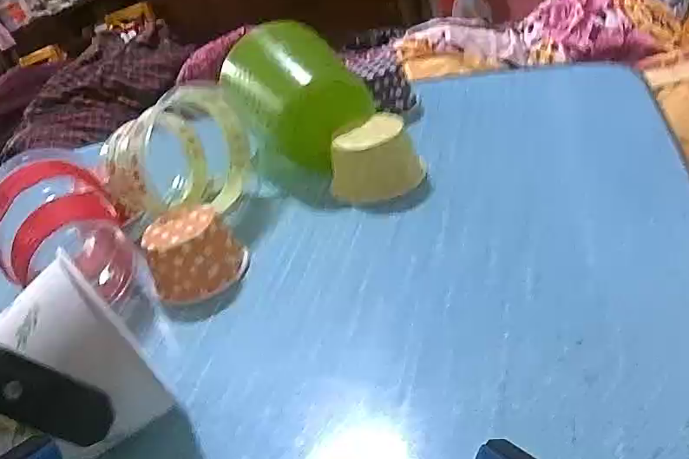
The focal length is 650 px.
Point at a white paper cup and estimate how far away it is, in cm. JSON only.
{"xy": [58, 324], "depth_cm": 18.8}
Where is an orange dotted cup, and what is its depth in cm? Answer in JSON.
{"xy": [193, 253], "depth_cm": 27.4}
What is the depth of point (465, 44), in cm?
105.0
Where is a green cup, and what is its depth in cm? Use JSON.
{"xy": [294, 93], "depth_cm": 31.3}
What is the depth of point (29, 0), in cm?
274.4
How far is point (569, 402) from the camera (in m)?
0.18
